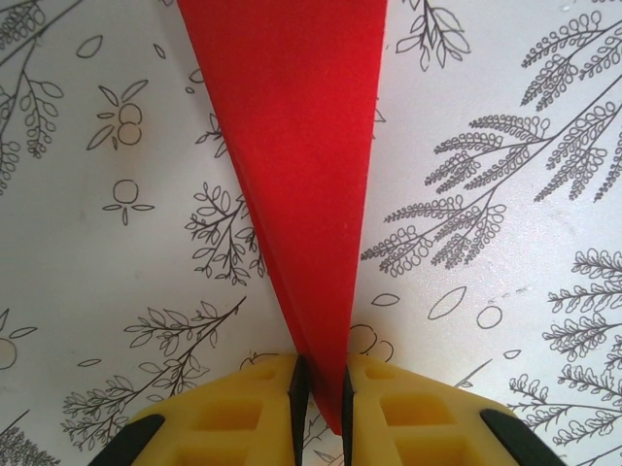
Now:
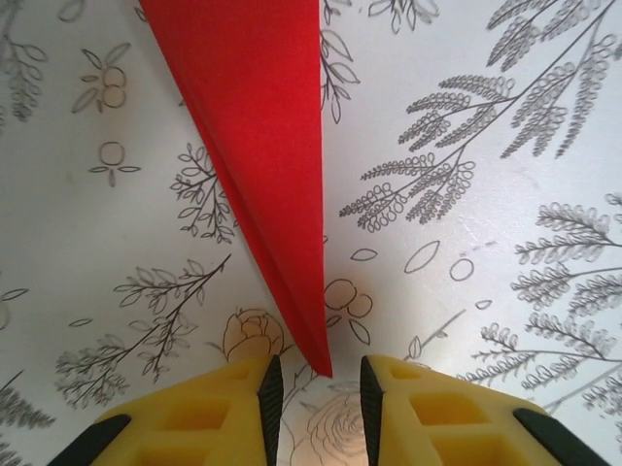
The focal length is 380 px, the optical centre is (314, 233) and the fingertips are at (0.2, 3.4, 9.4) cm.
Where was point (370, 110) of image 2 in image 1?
[395, 150]
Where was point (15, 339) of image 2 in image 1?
[21, 378]
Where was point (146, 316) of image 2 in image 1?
[156, 358]
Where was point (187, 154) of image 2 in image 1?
[203, 193]
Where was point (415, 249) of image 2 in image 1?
[440, 295]
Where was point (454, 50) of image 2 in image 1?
[486, 89]
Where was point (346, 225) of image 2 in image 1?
[367, 269]
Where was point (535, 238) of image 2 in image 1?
[569, 285]
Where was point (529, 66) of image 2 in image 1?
[566, 106]
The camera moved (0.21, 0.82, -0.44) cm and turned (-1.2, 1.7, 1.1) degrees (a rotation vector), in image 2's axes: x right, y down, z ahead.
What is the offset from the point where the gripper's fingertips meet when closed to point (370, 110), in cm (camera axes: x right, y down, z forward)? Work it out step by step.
Match in image 1: (395, 150)
Lens distortion: small
With the camera's turn undone = (395, 150) rotated by (1.2, -1.7, -1.1) degrees = (382, 141)
Shift in y = 141 - 110 = 31 px
Pixels from centre = 141 - 233 = -92 px
Depth = (focal length × move down - pixels from centre × move ahead) / shift = (380 × 0.82 - (-92) × (-0.44)) / 31 = (311.6 - 40.48) / 31 = 271.12 / 31 = 8.7 cm
Right of the camera = (x - centre x) × depth / focal length = (370 - 314) × 8.7 / 380 = 1.3 cm
Down from the camera = (y - centre y) × depth / focal length = (110 - 233) × 8.7 / 380 = -2.8 cm
Offset = (right, down, depth) - fingertips = (1.3, -2.8, 8.7) - (0.2, 3.4, 9.4) = (1.1, -6.2, -0.7) cm
Between the fingers? no
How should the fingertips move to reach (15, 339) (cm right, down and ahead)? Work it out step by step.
Match in image 1: (21, 378)
Lens distortion: small
With the camera's turn undone = (21, 378) rotated by (1.2, -1.7, -1.1) degrees = (8, 378)
Shift in y = 378 - 339 = 39 px
Pixels from centre = 378 - 233 = 145 px
Depth = (focal length × move down - pixels from centre × move ahead) / shift = (380 × 0.82 - 145 × (-0.44)) / 39 = (311.6 - (-63.8)) / 39 = 375.4 / 39 = 9.6 cm
Right of the camera = (x - centre x) × depth / focal length = (15 - 314) × 9.6 / 380 = -7.6 cm
Down from the camera = (y - centre y) × depth / focal length = (339 - 233) × 9.6 / 380 = 2.7 cm
Offset = (right, down, depth) - fingertips = (-7.6, 2.7, 9.6) - (0.2, 3.4, 9.4) = (-7.8, -0.7, 0.2) cm
Between the fingers? no
